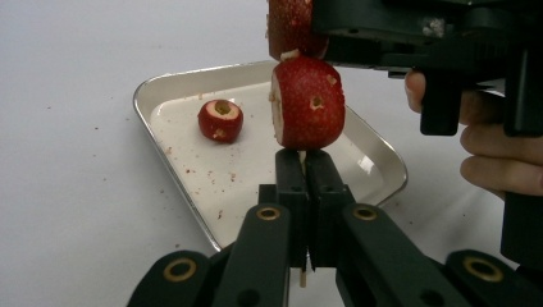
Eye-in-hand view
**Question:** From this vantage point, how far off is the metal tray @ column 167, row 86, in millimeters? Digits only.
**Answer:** 193

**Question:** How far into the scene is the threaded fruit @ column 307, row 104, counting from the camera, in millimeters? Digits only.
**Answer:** 81

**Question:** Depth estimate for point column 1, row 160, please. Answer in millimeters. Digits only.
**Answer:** 141

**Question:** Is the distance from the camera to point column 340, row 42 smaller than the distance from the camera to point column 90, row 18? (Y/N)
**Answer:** Y

